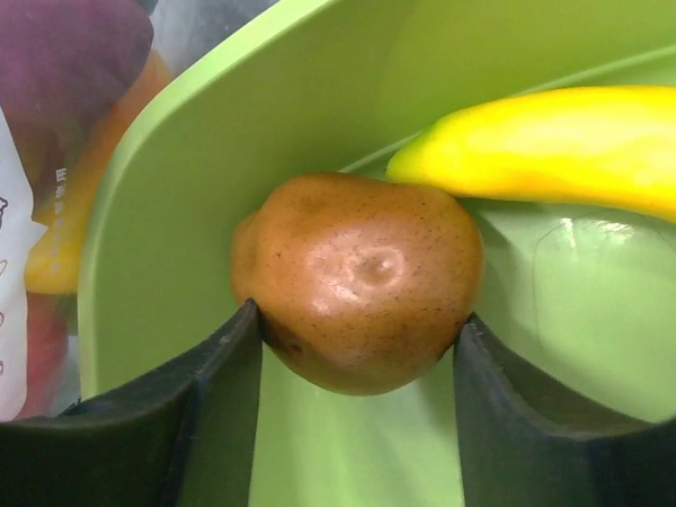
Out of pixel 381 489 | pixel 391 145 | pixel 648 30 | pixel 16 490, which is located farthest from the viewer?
pixel 381 489

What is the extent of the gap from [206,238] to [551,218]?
0.11m

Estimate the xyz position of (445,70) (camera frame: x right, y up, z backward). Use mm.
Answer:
(29, 49, -129)

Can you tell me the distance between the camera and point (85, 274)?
148 mm

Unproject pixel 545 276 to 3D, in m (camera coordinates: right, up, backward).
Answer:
(0.067, -0.007, -0.151)

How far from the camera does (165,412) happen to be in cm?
7.4

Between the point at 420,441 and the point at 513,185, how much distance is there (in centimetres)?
9.9

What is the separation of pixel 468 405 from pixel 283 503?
0.11 metres

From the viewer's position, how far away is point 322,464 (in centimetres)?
19.7

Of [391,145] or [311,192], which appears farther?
[391,145]

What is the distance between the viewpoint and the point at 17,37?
12.5 centimetres

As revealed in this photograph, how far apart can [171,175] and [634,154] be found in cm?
12.5

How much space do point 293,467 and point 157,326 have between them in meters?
0.08

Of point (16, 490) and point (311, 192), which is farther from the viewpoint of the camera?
point (311, 192)

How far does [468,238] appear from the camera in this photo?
0.13 metres

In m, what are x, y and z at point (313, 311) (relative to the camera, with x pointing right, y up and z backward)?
(-0.006, -0.015, -0.125)

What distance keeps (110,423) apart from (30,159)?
3.52 inches

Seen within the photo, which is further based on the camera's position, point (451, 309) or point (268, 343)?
point (268, 343)

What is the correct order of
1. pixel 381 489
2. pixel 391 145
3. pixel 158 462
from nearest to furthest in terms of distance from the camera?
pixel 158 462 < pixel 391 145 < pixel 381 489

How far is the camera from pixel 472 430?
0.347ft

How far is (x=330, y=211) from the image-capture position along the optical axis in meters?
0.13

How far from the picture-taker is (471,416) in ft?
0.35

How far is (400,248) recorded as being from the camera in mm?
122
